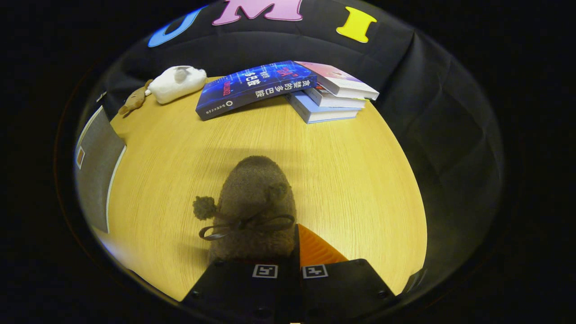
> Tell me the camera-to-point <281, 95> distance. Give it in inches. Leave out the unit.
14
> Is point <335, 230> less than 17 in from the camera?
Yes
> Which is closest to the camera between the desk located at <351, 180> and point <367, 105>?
desk located at <351, 180>
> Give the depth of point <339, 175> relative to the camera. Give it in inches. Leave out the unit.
9
